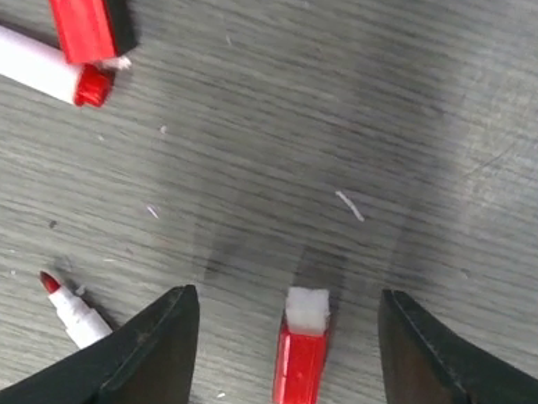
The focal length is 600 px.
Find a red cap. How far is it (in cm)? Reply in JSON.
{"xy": [300, 363], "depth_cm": 15.1}
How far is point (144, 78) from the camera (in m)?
0.134
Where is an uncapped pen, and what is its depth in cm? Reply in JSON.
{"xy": [79, 315], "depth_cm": 15.8}
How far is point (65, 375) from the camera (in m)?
0.090
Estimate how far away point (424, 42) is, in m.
0.126
